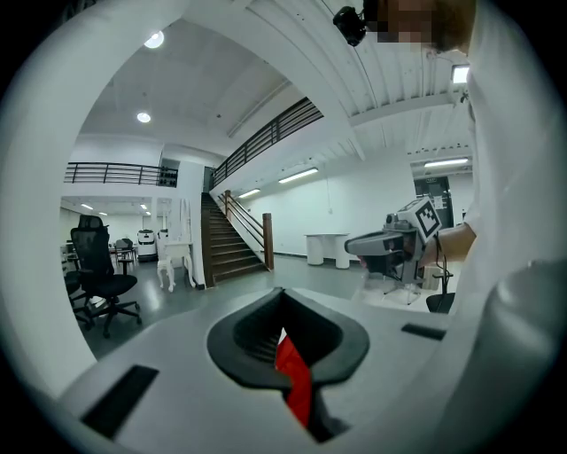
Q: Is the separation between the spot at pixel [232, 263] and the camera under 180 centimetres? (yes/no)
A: No
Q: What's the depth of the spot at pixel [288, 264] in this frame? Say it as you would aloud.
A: Three hundred thirty-six centimetres
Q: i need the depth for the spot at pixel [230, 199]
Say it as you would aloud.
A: Four hundred forty-two centimetres
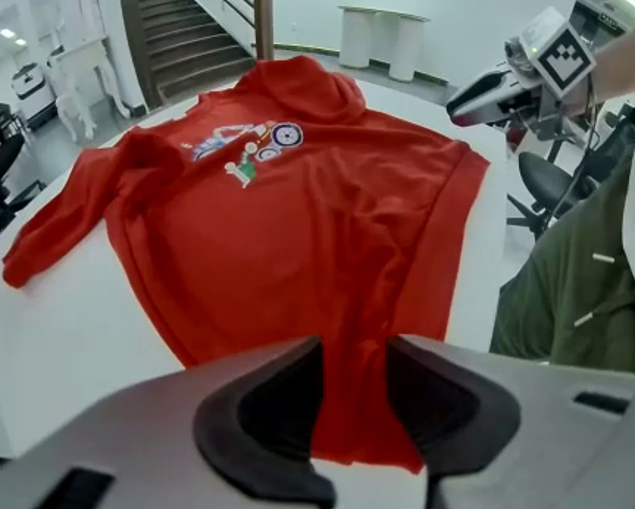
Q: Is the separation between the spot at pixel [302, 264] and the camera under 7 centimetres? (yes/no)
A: No
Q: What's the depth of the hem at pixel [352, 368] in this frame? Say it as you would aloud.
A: Thirteen centimetres
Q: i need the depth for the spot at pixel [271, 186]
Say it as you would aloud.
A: Twenty-two centimetres
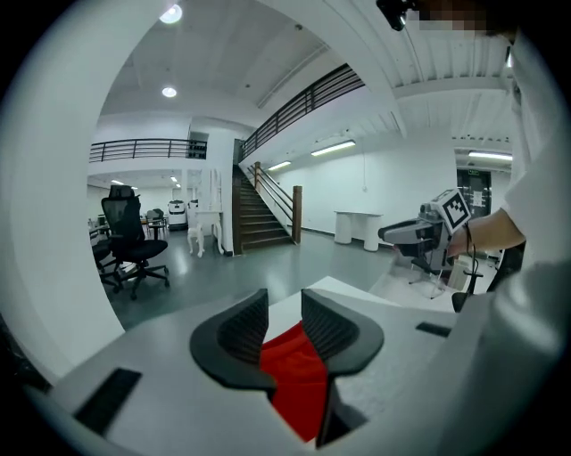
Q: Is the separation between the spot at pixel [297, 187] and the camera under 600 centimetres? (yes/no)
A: Yes
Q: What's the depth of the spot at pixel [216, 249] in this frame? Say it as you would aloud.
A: Two hundred forty-six centimetres
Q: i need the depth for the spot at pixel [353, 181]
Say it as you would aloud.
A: Three hundred thirteen centimetres
